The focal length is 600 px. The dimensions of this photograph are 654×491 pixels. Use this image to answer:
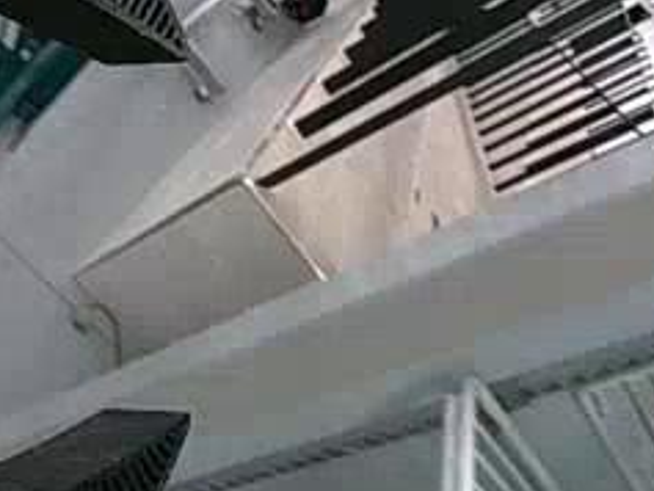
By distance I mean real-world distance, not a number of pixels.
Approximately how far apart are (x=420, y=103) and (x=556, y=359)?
841 mm

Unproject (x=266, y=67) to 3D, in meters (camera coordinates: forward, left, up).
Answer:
(2.551, 0.246, 0.748)

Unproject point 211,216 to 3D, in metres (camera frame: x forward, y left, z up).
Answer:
(1.236, 0.226, 0.059)

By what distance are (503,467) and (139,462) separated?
0.208m

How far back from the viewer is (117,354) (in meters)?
1.450

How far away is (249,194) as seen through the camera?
3.897 feet

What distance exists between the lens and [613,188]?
0.804ft

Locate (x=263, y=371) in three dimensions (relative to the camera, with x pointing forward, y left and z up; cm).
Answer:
(35.1, 3.5, -7.1)

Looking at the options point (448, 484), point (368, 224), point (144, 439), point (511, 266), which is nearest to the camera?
point (144, 439)

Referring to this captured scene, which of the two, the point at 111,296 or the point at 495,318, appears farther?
the point at 111,296

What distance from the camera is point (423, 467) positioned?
36.5 centimetres

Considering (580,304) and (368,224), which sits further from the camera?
(368,224)

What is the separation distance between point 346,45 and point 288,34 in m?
1.056

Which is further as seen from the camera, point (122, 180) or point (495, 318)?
point (122, 180)

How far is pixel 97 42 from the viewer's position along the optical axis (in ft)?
0.527

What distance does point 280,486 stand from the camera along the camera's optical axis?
15.97 inches

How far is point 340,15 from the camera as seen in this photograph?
2595mm

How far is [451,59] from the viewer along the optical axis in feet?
4.202

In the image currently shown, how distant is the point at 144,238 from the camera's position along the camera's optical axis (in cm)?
131.0

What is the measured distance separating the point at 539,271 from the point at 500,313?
0.030 m

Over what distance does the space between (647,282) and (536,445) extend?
0.416 ft

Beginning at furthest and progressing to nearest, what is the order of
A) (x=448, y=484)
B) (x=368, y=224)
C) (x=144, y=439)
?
1. (x=368, y=224)
2. (x=448, y=484)
3. (x=144, y=439)

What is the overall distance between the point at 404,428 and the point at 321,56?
1701 mm
